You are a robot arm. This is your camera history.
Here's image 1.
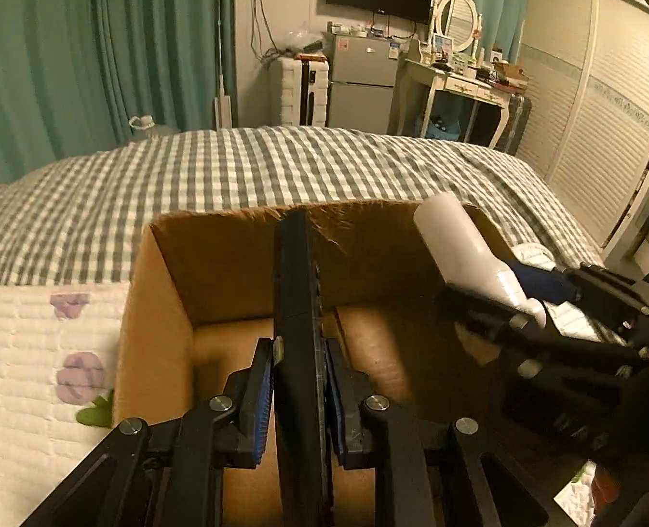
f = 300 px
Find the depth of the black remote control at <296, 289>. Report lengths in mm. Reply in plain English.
Its depth is about 106 millimetres.

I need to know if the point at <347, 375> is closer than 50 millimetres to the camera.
no

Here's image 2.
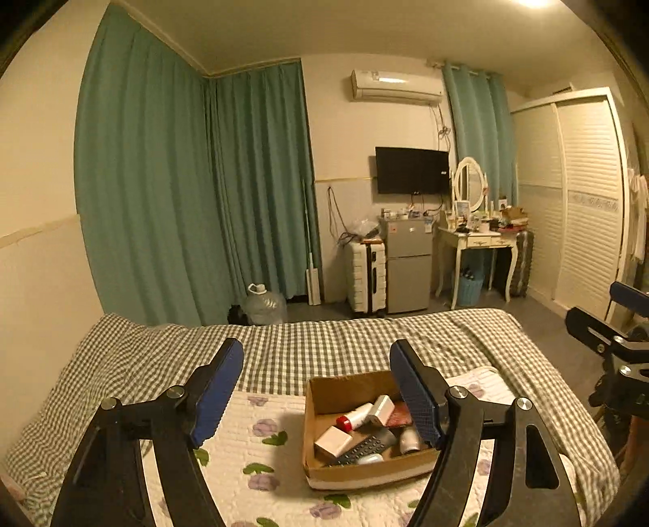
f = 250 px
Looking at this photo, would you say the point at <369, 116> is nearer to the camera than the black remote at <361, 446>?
no

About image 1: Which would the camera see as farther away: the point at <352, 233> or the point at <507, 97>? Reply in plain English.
It would be the point at <507, 97>.

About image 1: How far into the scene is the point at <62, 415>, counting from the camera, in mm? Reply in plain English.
That's 130 millimetres.

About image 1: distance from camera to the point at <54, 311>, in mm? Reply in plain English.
It's roughly 174 millimetres from the lens.

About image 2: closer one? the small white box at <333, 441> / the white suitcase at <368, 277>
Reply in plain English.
Closer: the small white box

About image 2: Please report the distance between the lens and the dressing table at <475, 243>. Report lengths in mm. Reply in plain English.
Looks like 1762 millimetres.

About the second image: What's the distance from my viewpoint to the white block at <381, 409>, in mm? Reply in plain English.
The camera is 401 millimetres from the white block at <381, 409>.

